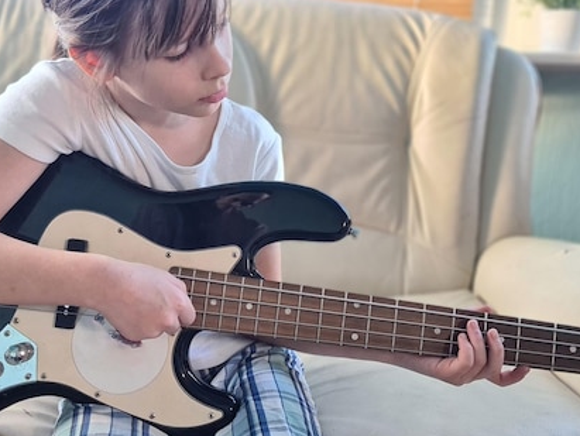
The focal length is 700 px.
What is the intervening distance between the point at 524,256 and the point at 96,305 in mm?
815

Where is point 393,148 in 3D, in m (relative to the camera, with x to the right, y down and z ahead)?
(0.20, -0.14, 1.40)

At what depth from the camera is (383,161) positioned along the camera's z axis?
1.39 metres

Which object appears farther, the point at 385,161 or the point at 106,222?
the point at 385,161

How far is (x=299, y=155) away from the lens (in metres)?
1.38

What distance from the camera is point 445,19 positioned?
144cm

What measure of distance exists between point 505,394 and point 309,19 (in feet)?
2.66

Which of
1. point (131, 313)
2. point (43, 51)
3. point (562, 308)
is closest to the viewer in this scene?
point (131, 313)

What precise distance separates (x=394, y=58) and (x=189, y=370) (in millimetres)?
844

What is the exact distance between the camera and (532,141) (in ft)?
4.62

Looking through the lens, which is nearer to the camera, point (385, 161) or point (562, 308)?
point (562, 308)

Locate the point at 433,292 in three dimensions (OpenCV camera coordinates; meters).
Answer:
(0.28, 0.14, 1.38)

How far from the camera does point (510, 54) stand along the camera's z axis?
143 centimetres

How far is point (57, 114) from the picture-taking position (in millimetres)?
782

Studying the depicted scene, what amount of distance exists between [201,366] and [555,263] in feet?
2.15

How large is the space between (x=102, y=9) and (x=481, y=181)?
2.90ft

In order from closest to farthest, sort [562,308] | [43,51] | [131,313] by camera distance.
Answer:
[131,313], [562,308], [43,51]

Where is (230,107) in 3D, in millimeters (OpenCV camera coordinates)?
(-79, -147, 935)

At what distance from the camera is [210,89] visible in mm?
800

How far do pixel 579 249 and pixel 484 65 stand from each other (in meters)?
0.40

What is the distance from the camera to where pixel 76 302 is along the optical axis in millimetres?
737

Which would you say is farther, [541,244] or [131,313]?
[541,244]

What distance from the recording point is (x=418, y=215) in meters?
1.39
